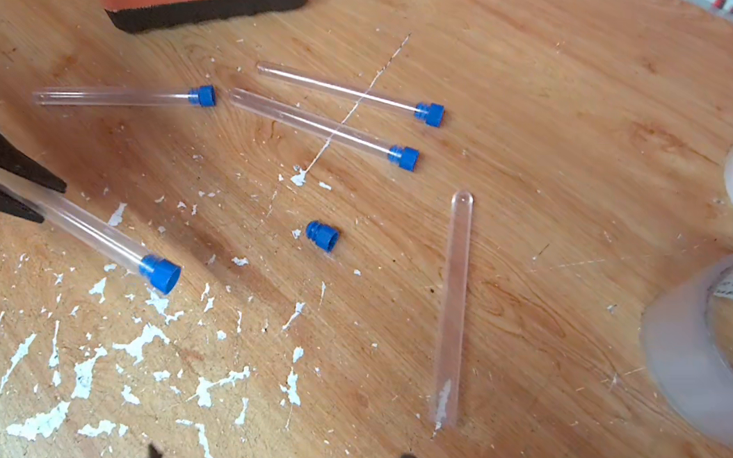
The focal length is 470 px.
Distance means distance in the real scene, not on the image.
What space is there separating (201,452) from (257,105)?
244 millimetres

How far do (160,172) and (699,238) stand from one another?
38.8 cm

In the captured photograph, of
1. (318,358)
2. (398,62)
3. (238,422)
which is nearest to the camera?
(238,422)

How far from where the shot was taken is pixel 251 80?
1.295ft

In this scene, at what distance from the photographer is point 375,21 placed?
44.0 cm

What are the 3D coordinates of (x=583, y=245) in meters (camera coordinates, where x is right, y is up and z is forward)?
(0.144, -0.010, 0.358)

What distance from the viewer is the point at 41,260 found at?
0.989 ft

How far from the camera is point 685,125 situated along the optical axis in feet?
1.37

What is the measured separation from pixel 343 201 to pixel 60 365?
221mm

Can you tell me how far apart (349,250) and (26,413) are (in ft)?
0.76

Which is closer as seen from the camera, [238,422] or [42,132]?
[238,422]

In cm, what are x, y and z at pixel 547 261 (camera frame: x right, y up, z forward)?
(11.8, -2.0, 34.9)

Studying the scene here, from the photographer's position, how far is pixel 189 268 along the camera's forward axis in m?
0.31

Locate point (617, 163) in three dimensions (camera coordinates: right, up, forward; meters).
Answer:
(0.181, 0.047, 0.393)

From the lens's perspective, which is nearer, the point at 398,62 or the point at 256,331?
the point at 256,331

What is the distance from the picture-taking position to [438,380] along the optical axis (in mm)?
303

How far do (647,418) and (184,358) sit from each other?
0.915ft

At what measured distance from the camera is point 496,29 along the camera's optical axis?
448mm

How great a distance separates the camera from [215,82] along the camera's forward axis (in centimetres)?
39.0

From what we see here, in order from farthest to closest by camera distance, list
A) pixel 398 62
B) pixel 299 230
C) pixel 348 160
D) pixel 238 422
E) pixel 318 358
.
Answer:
1. pixel 398 62
2. pixel 348 160
3. pixel 299 230
4. pixel 318 358
5. pixel 238 422

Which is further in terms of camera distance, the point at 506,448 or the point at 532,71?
the point at 532,71

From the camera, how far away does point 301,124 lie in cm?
37.3

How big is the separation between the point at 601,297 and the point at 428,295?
111mm
